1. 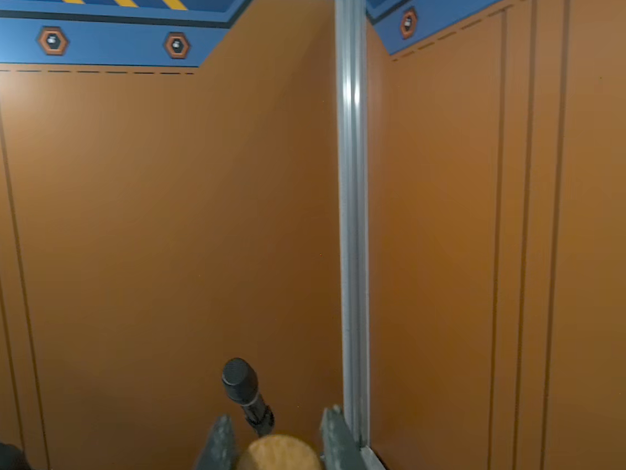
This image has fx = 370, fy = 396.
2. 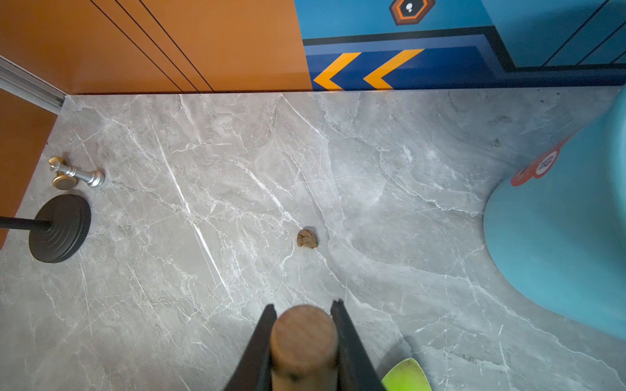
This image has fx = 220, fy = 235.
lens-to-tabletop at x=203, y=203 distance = 36 centimetres
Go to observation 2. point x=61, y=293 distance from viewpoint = 37 centimetres
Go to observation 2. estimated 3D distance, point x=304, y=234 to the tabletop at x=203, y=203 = 18 centimetres
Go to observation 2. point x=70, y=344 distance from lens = 34 centimetres
